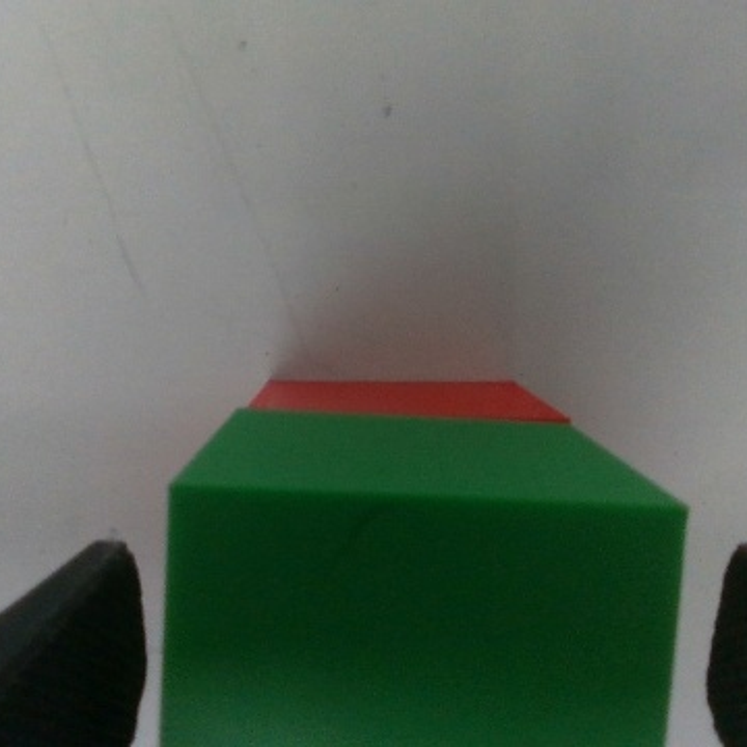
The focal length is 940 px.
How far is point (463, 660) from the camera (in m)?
0.10
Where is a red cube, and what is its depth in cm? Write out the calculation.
Location: (411, 399)
Edge pixels: (263, 389), (547, 403)
Size in the image = √((547 − 263)² + (403 − 389)²) = 284 px
Real size ≈ 5.3 cm
Distance from the camera = focal length × real size / size in the image = 940 × 5.3 / 284 = 17.5 cm
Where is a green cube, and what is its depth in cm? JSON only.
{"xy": [422, 592], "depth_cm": 10.0}
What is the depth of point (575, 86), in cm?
17.6
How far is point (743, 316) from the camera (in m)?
0.18
